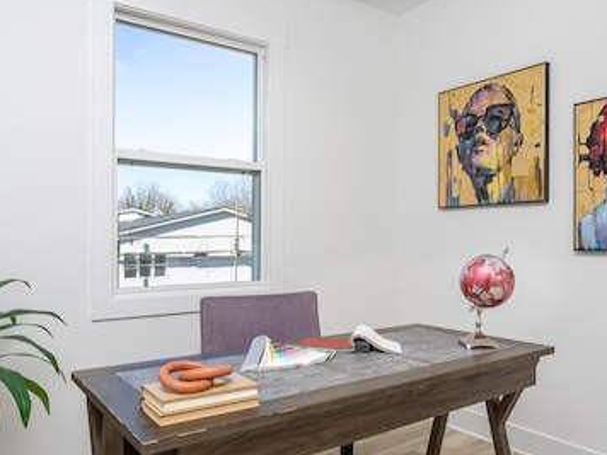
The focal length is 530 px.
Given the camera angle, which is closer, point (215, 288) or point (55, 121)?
point (55, 121)

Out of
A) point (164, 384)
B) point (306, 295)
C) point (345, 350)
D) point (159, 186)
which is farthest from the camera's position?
point (159, 186)

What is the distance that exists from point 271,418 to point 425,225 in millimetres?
2320

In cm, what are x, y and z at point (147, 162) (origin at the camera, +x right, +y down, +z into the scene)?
(-77, -32, 275)

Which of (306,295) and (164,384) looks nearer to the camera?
(164,384)

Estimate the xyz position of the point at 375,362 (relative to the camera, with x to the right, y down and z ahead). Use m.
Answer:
(0.23, 0.43, 1.66)

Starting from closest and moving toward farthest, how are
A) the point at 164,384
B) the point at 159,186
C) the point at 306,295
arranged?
the point at 164,384, the point at 306,295, the point at 159,186

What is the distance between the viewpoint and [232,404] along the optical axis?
1214 millimetres

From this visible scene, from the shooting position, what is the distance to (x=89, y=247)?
247 centimetres

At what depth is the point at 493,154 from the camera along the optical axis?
2.86 metres

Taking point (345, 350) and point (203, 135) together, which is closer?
point (345, 350)

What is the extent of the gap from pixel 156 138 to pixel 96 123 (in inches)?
13.4

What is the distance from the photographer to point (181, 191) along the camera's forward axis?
285 cm

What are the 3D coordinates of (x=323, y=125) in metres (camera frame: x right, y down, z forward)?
(0.13, -0.61, 3.21)

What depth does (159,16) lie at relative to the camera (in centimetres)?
268

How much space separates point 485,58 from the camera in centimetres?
295

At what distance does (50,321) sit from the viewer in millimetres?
2382

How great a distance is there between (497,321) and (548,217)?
0.63 metres

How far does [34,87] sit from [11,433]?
57.3 inches

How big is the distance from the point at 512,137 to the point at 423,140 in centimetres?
70

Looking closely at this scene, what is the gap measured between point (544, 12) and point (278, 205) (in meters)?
1.71

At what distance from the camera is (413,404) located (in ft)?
4.96

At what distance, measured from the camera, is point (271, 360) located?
163cm
